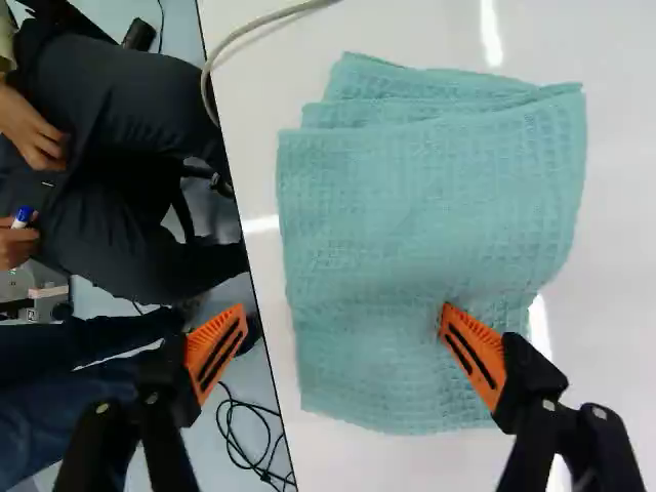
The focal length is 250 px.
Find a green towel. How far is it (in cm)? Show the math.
Location: (432, 183)
Edge pixels: (394, 433), (443, 70)
Span in pixels = sqrt((443 - 394)^2 + (433 - 70)^2) = 366 px
Actual span ≈ 24.3 cm
Distance = focal length * actual span / span in pixels = 250 * 24.3 / 366 = 16.6 cm
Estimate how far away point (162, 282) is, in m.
0.496
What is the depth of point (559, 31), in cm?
15.1
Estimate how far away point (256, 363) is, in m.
1.082
